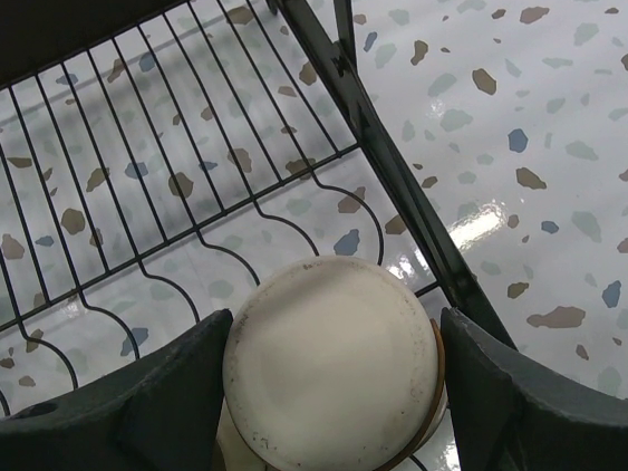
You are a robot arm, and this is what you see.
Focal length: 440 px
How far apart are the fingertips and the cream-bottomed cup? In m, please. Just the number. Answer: 0.025
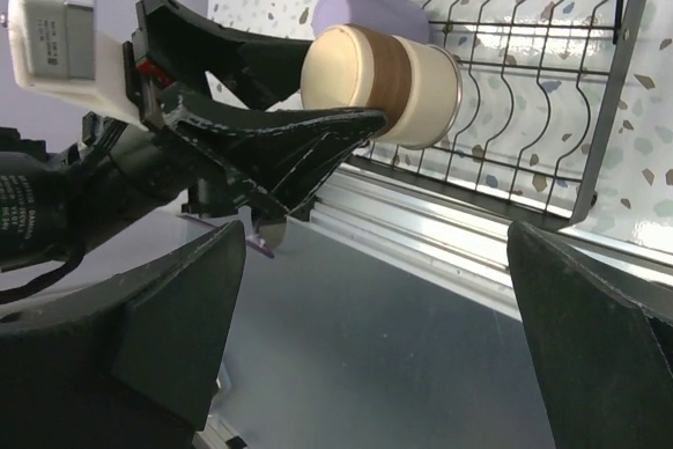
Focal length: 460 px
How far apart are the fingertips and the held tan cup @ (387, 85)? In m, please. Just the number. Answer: 0.135
